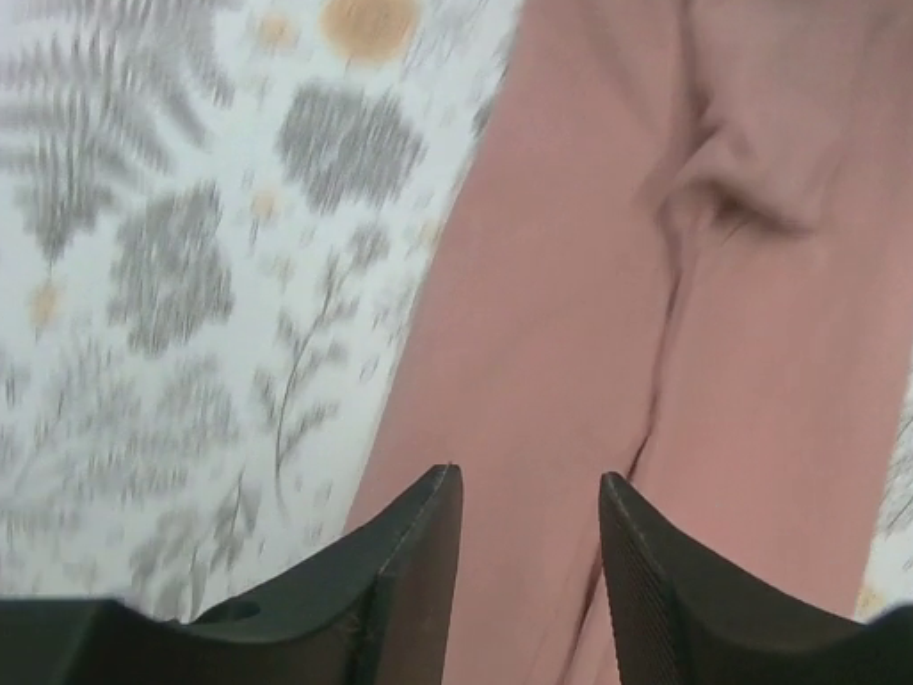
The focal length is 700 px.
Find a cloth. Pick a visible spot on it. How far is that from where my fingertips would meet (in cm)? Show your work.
Where the fingertips would meet: pixel (524, 484), depth ≈ 14.9 cm
Cloth: pixel (670, 296), depth ≈ 29.4 cm
Forward = object depth − fingertip depth = 29.4 − 14.9 = 14.5 cm
Right of the fingertips ≈ 6.0 cm
Down from the fingertips ≈ -6.1 cm
Total distance = √(forward² + right² + down²) = √(14.5² + 6.0² + (-6.1)²) = 16.8 cm
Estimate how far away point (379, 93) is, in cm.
30.5
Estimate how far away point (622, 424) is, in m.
0.293
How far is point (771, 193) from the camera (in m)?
0.272
